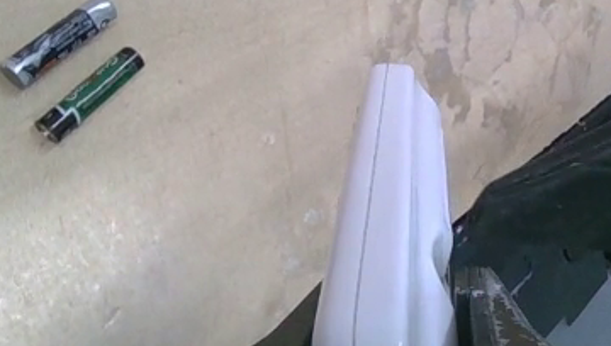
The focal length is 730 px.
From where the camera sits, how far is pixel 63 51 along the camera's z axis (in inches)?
10.46

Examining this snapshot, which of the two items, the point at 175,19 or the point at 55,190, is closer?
the point at 55,190

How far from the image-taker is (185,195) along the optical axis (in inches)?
12.10

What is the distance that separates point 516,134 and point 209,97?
0.744 feet

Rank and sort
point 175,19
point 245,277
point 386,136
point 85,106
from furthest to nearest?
point 245,277 > point 175,19 > point 85,106 > point 386,136

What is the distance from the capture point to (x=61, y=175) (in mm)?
276

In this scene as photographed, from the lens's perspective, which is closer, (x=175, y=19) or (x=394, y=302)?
(x=394, y=302)

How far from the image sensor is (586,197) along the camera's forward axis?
16.6 cm

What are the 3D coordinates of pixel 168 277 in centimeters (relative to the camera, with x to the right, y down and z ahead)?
(-5.2, 4.1, 30.4)

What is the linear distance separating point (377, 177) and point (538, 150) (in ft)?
1.189

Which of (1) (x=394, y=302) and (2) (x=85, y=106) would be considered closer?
(1) (x=394, y=302)

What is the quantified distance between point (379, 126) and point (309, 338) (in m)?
0.069

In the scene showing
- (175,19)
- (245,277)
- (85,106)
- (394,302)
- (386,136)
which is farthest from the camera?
(245,277)

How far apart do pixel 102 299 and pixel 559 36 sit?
347mm

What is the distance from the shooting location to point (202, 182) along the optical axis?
0.311 metres

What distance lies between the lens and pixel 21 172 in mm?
267

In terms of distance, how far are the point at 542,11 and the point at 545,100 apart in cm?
6.1

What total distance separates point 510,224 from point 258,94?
0.178 meters

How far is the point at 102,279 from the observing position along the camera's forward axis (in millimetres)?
287

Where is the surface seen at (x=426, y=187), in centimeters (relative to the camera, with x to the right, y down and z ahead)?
(2.4, 0.3, 14.3)

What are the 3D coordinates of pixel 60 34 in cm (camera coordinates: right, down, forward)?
(-8.0, -4.7, 26.4)

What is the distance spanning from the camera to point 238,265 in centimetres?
32.5

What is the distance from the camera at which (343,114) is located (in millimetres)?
359
